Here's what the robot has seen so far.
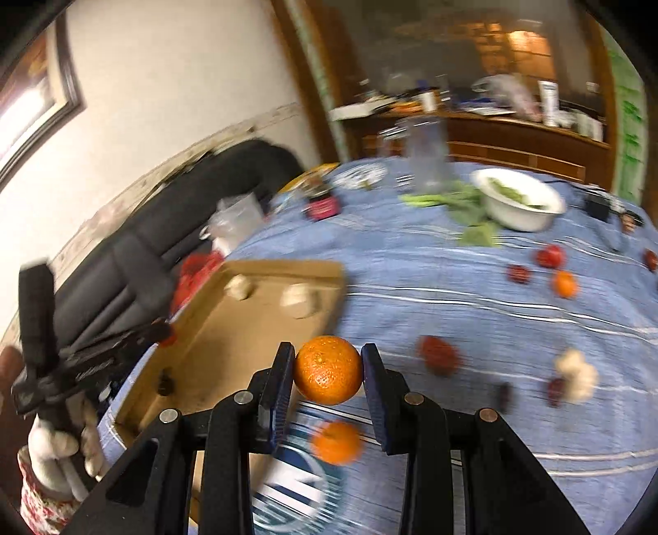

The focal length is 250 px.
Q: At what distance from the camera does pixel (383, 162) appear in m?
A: 0.574 m
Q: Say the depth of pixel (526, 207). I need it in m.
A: 0.235 m
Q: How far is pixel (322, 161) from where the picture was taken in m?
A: 1.408 m
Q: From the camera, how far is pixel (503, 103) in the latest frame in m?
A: 0.549 m
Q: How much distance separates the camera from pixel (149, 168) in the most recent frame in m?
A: 0.946 m
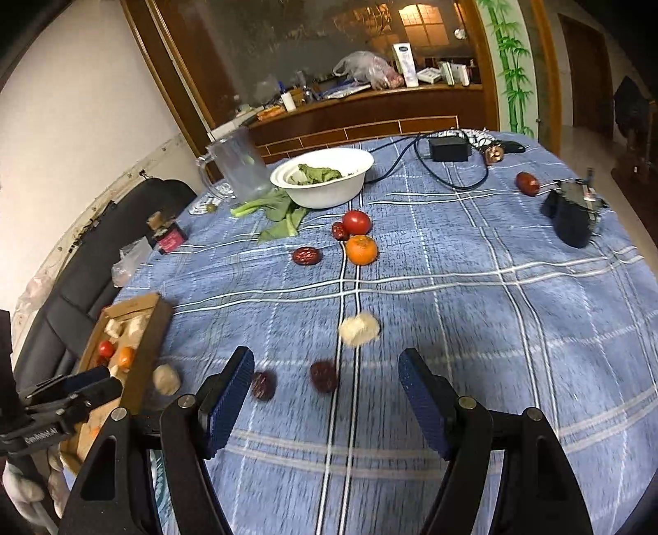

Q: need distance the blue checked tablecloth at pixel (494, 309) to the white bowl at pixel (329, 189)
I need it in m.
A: 0.237 m
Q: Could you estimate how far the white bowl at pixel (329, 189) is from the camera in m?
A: 0.309 m
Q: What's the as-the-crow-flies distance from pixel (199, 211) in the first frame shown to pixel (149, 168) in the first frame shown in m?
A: 0.407 m
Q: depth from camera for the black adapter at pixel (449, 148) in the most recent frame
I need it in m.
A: 0.342 m
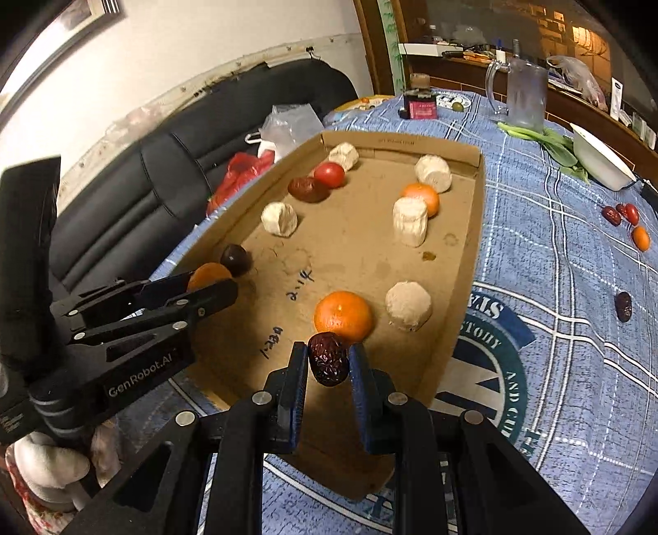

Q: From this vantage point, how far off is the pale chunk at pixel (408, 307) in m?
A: 0.141 m
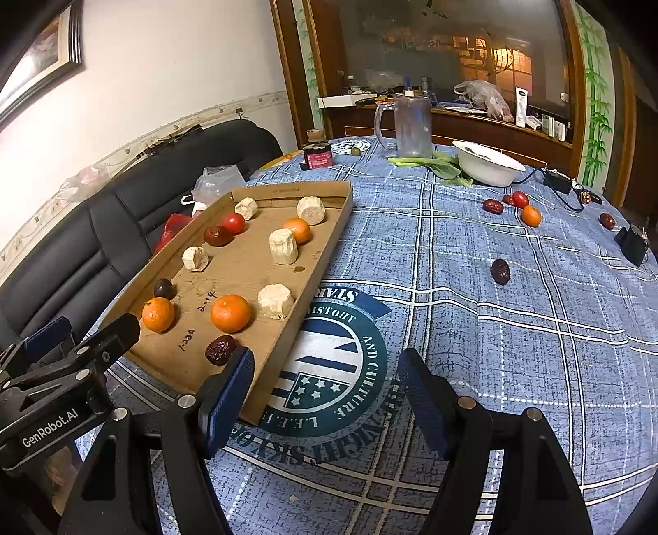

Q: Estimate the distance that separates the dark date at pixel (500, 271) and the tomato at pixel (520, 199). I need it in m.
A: 0.200 m
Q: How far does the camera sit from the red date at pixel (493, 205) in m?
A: 0.290 m
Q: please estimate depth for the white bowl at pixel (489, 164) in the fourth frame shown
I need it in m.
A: 0.320 m
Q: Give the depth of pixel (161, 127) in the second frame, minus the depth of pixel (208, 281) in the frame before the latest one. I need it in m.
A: 0.975 m
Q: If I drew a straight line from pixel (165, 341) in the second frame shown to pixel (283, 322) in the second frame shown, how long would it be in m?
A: 0.179 m
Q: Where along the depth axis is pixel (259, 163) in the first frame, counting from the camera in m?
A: 1.144 m
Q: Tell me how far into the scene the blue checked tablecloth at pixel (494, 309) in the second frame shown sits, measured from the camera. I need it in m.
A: 0.177 m
